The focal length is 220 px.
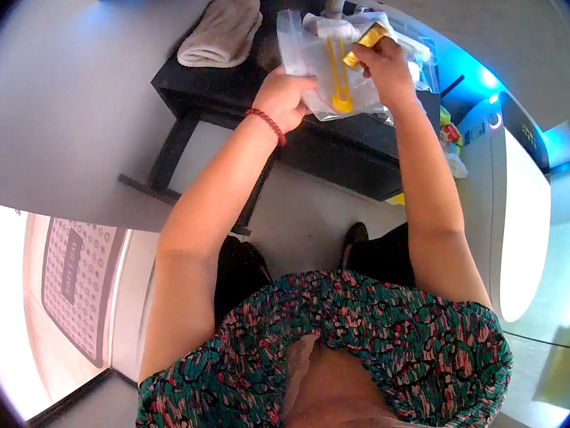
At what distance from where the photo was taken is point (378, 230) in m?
0.720

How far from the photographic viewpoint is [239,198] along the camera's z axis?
0.280m

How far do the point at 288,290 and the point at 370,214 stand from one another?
0.540 meters

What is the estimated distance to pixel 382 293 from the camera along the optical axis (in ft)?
0.784

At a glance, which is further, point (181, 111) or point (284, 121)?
point (181, 111)

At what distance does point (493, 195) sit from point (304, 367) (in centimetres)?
59.2

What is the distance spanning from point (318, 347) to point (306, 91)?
0.317m

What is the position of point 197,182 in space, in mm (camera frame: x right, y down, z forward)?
(-101, -36, 242)

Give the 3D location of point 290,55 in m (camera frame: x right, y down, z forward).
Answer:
(0.006, -0.223, 0.258)

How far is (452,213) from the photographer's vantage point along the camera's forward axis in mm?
241

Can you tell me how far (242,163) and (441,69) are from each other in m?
0.675

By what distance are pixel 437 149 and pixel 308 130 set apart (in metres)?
0.535

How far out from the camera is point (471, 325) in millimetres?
128

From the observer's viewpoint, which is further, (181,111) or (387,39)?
(181,111)

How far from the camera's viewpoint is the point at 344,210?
2.409ft

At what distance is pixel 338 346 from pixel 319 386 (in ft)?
0.175

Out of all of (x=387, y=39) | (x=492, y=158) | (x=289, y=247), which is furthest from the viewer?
(x=289, y=247)

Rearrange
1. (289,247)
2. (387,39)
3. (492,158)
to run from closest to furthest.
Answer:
(387,39)
(492,158)
(289,247)

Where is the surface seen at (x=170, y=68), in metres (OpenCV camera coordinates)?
(-0.252, -0.311, 0.359)

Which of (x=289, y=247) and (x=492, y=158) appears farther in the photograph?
(x=289, y=247)

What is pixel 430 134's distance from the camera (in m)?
0.222

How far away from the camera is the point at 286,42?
0.251m

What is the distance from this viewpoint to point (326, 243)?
2.398ft
